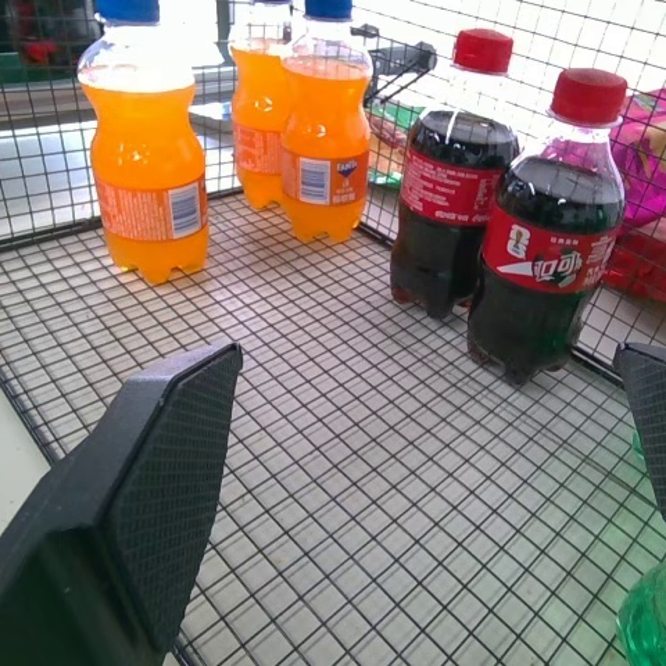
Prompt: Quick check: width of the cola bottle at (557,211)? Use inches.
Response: 2.3 inches

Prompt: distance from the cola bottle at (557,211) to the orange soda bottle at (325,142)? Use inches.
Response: 7.0 inches

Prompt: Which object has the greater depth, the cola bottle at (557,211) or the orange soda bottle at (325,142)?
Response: The orange soda bottle

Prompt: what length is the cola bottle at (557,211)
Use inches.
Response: 6.3 inches

